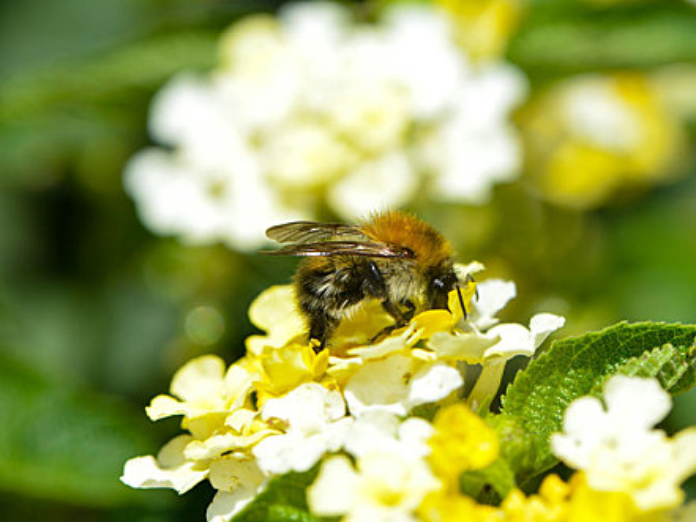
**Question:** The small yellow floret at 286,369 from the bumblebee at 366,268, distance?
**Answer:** 1.4 cm

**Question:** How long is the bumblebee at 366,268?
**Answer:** 1.4 cm

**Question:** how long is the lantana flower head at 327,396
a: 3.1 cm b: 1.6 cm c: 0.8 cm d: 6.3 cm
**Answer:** a

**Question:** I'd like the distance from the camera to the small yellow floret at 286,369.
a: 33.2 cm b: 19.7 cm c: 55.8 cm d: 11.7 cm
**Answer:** d

